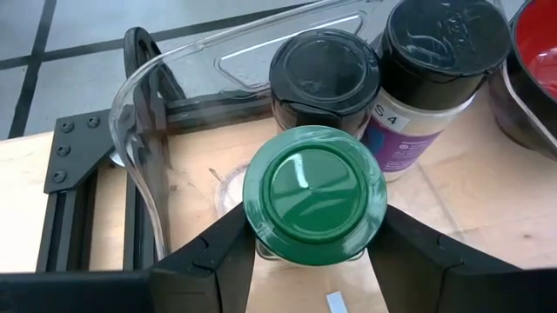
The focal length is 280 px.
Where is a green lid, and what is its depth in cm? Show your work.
Location: (316, 189)
Opposite edges: (243, 195), (385, 195)
Size in pixels = 385 - 243 = 142 px
Real size ≈ 4.2 cm
Distance from the camera = focal length · real size / size in pixels = 280 · 4.2 / 142 = 8.3 cm
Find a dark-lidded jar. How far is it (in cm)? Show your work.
Location: (324, 72)
Opposite edges: (269, 75), (379, 86)
Size in pixels = √((379 - 269)² + (86 - 75)²) = 111 px
Real size ≈ 3.9 cm
Distance from the camera = focal length · real size / size in pixels = 280 · 3.9 / 111 = 9.8 cm
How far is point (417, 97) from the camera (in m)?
0.102
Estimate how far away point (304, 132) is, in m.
0.087
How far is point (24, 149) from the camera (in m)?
0.201
